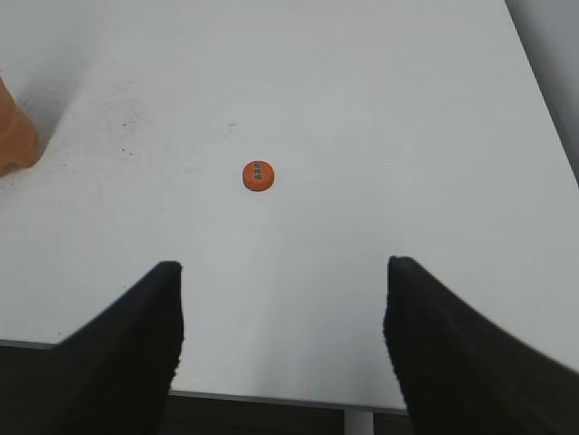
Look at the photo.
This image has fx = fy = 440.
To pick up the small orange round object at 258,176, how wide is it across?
About 1.1 inches across.
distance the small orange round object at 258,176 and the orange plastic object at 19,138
Around 8.5 inches.
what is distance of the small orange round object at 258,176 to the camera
Estimated at 16.0 inches.
